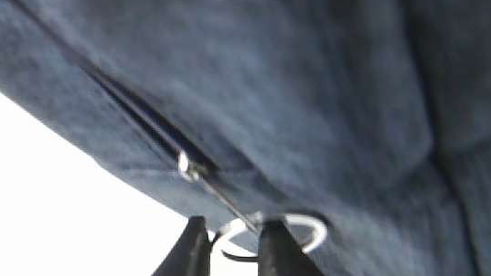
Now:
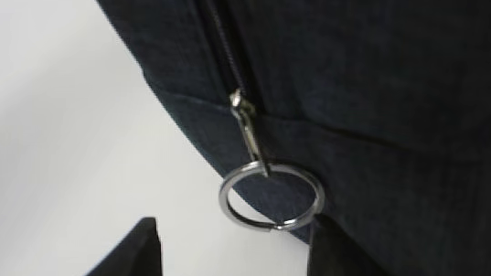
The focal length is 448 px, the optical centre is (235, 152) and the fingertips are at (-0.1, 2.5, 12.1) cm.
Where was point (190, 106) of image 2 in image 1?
[147, 178]
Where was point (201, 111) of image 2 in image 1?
[158, 180]
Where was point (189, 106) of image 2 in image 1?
[146, 178]
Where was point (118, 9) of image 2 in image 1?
[45, 113]
